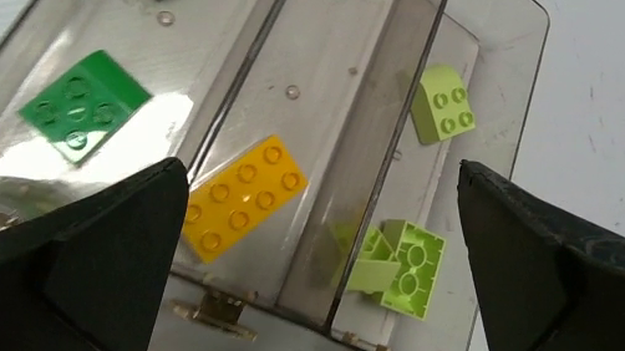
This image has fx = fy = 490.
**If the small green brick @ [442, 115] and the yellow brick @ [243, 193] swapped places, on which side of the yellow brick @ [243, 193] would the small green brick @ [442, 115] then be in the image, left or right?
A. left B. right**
A

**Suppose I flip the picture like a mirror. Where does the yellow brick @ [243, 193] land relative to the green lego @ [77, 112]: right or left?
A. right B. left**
B

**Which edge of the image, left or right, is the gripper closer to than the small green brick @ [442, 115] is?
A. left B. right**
A

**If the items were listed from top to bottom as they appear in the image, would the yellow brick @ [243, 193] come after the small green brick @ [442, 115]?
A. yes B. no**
A

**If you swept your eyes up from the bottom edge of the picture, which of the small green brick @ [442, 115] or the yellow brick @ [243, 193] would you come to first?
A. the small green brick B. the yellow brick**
B

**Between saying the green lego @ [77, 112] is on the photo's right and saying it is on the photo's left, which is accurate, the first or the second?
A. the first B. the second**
B

